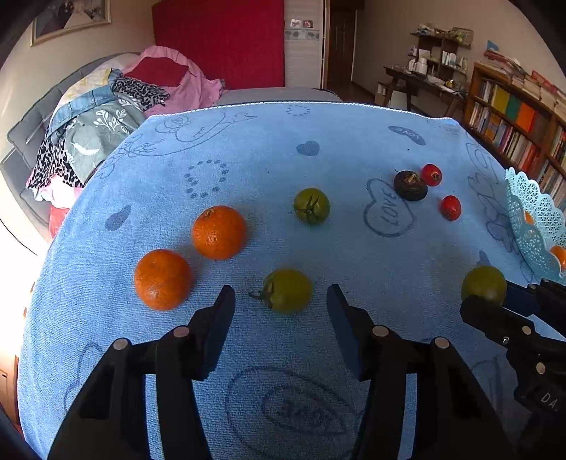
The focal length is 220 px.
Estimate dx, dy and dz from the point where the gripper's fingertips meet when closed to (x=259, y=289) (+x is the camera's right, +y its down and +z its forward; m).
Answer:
(-0.014, 0.002, 0.009)

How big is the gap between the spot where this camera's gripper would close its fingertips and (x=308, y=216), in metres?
0.06

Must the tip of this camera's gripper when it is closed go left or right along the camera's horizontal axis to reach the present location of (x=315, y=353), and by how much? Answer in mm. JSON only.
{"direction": "right", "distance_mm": 21}

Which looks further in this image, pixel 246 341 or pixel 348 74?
pixel 348 74

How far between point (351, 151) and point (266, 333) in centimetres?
23.9

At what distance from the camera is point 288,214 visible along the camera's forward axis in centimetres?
18.3

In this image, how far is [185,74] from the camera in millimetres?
1223

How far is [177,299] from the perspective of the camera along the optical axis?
0.382 ft

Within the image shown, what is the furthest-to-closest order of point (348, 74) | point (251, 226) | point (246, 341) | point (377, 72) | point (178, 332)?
point (348, 74) → point (377, 72) → point (251, 226) → point (246, 341) → point (178, 332)

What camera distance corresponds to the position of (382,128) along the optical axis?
0.32 metres

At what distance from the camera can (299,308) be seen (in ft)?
0.39

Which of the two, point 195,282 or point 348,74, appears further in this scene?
point 348,74

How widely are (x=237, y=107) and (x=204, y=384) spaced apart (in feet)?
1.42

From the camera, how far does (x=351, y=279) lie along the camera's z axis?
0.478 ft

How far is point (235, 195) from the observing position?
198 mm

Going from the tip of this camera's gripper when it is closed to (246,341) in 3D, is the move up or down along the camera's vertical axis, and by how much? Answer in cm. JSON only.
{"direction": "down", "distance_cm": 2.9}

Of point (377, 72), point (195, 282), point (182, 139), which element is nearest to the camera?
point (195, 282)

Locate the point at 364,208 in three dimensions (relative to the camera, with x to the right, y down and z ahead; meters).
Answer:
(0.078, -0.024, 0.192)

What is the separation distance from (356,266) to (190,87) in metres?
1.65

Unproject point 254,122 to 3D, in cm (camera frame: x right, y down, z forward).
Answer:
(-4.1, -17.2, 30.7)

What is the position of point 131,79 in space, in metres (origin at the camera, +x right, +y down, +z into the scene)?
(-0.898, -0.926, 0.817)

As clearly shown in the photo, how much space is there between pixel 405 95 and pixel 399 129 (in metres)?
2.64

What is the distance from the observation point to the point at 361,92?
333.7 centimetres

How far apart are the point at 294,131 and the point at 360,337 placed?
0.29 meters

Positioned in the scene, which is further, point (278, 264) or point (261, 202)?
point (261, 202)

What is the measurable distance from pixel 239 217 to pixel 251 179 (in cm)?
7.8

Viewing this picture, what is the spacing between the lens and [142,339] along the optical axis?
110 mm
